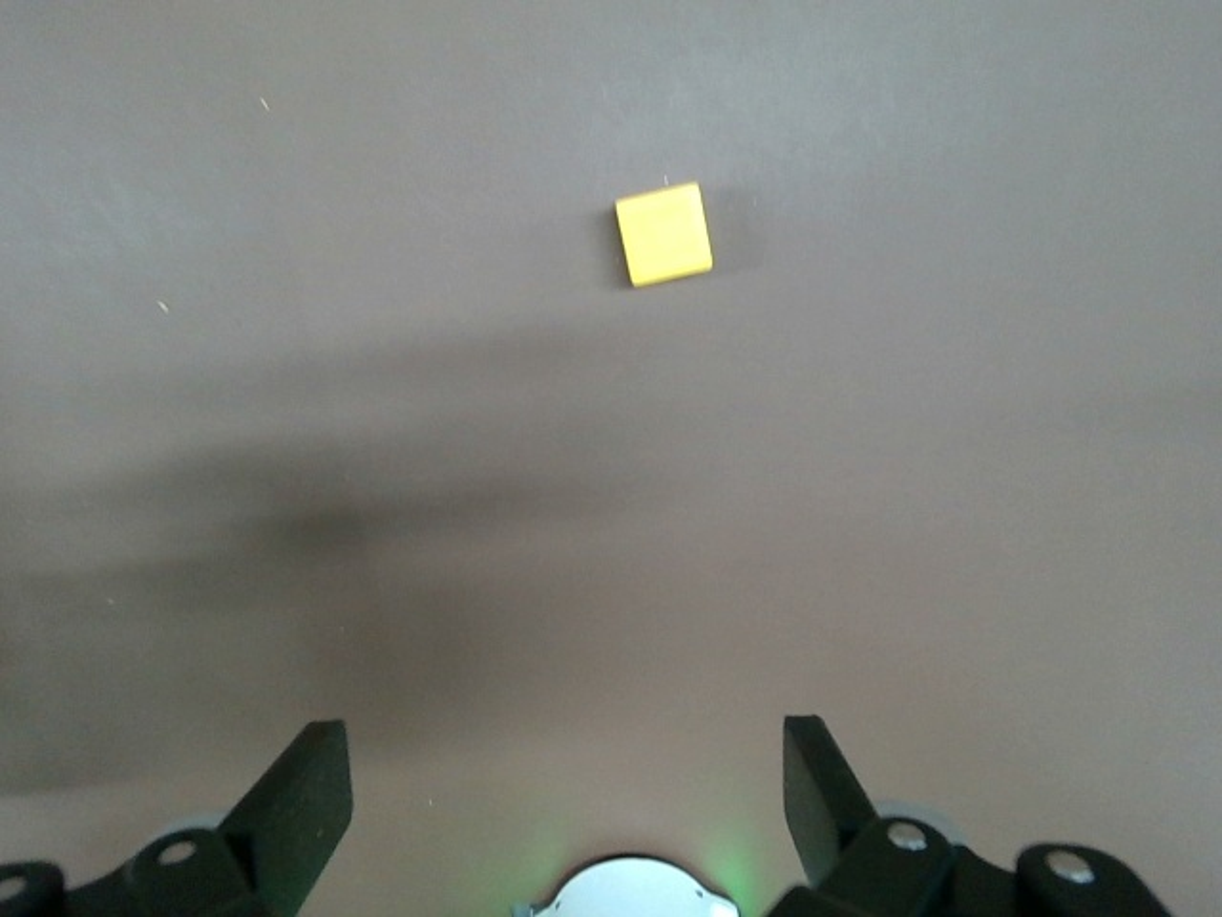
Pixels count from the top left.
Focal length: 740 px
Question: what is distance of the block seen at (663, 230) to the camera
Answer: Approximately 44.4 centimeters

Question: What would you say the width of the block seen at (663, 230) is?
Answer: Approximately 5.1 centimeters

